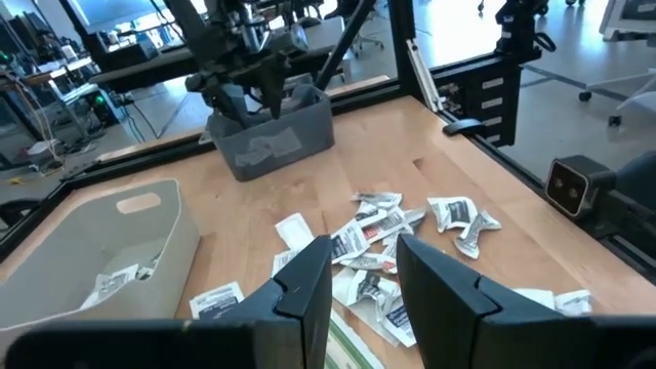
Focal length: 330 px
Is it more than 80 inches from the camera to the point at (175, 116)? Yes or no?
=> yes
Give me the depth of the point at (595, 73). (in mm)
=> 2387 millimeters
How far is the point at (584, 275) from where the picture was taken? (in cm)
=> 26 centimeters
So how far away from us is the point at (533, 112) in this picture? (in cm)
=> 214 centimeters
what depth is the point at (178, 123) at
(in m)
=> 3.19 meters
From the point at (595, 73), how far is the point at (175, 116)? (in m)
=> 3.64 meters
